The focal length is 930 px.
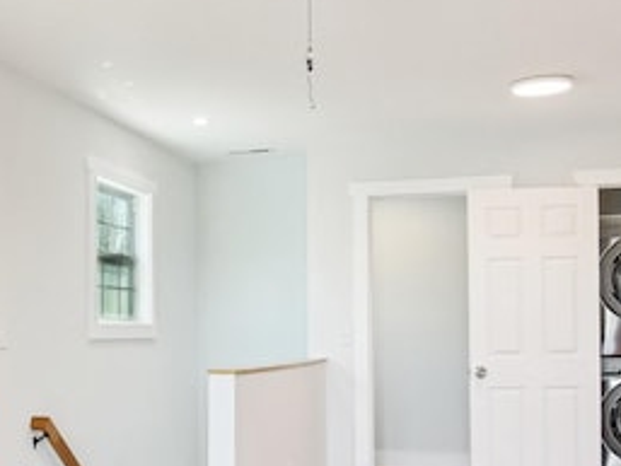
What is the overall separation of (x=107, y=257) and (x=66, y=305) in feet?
2.74

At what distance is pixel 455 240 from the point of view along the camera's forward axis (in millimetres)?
7913

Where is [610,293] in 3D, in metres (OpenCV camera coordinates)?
(1.96, 0.42, 6.44)

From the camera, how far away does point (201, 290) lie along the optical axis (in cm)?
688

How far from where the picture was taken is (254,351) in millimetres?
6747

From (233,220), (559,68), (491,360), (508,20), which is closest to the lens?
(508,20)

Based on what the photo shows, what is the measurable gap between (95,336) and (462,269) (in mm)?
3665

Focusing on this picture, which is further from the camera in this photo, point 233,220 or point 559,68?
point 233,220

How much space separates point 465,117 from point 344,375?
1.77m

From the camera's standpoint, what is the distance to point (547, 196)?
5.90 m

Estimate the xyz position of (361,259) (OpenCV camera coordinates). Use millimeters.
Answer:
(314, 181, 6099)

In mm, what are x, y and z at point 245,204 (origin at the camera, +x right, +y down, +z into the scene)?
(-491, -206, 6861)

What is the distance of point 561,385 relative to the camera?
5778 millimetres

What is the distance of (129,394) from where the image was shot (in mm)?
5610

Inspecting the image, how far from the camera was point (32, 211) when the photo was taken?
4.56 metres

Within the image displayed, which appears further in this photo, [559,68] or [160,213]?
[160,213]

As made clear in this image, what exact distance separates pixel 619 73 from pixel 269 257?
2786 mm

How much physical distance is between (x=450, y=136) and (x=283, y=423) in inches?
89.2

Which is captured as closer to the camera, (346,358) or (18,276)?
(18,276)

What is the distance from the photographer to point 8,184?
434cm

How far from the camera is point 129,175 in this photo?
574 cm

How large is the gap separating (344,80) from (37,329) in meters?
2.00

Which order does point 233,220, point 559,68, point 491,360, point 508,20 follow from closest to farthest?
point 508,20, point 559,68, point 491,360, point 233,220
